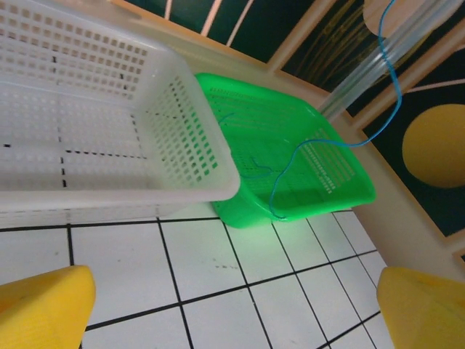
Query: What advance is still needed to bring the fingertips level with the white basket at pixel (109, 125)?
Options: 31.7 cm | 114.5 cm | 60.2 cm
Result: 31.7 cm
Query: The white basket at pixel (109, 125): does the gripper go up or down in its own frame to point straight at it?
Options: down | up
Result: down
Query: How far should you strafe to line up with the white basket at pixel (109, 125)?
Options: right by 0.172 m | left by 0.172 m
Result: left by 0.172 m
